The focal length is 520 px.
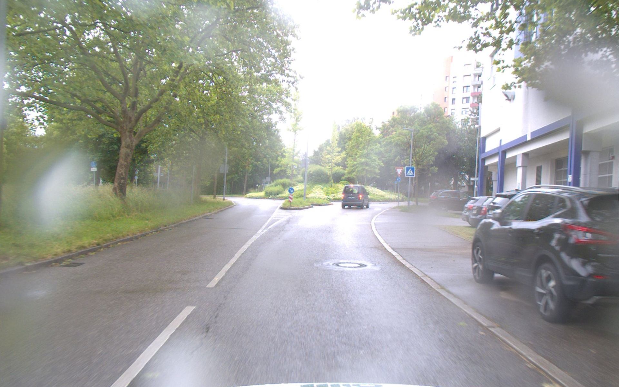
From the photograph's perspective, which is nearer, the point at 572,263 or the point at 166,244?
the point at 572,263

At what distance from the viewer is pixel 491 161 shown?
43.3 metres

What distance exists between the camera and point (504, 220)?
8.12m

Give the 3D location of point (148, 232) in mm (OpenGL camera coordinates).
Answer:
(-5399, -1290, -16890)

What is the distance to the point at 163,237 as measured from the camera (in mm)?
16267

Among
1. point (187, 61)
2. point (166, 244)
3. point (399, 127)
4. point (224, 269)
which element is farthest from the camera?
point (399, 127)

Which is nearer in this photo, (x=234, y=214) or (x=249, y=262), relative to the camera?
(x=249, y=262)

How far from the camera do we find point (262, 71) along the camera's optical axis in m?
21.0

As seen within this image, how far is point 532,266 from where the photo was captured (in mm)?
5751

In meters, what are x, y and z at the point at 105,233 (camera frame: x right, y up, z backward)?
(-5.76, -1.14, -14.35)

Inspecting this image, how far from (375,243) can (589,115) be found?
1354 cm

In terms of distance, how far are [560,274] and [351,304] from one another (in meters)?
2.68

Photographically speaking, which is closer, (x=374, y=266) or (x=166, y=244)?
(x=374, y=266)

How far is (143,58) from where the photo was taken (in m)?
14.5

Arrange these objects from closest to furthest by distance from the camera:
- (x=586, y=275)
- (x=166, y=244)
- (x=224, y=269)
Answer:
1. (x=586, y=275)
2. (x=224, y=269)
3. (x=166, y=244)

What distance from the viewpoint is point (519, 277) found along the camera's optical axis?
7404 mm

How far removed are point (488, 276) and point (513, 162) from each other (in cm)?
3582

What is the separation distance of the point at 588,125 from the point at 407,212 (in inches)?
660

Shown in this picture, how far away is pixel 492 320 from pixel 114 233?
11091mm

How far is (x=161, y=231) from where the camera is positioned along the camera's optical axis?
59.0ft

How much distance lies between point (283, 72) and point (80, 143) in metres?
22.0

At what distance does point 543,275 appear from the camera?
585cm

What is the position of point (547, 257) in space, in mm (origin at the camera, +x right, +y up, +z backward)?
(2889, -791, -6460)
